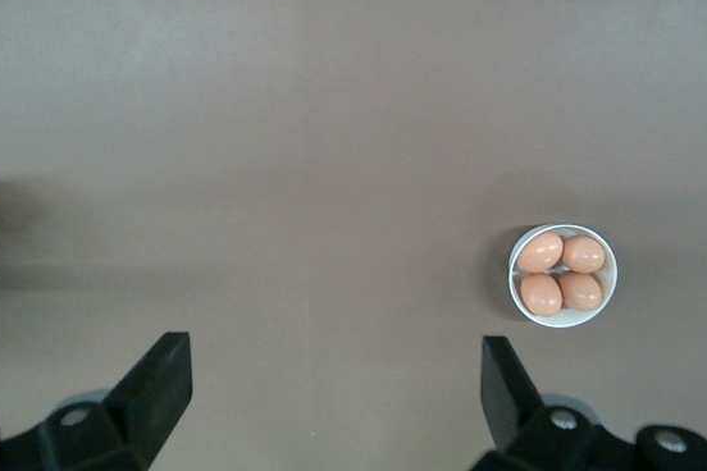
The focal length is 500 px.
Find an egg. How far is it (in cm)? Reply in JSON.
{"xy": [539, 254], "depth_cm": 54.0}
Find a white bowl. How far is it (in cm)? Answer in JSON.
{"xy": [568, 318], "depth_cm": 55.2}
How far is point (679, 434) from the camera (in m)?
0.096
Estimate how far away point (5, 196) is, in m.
0.585
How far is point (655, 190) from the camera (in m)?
0.572
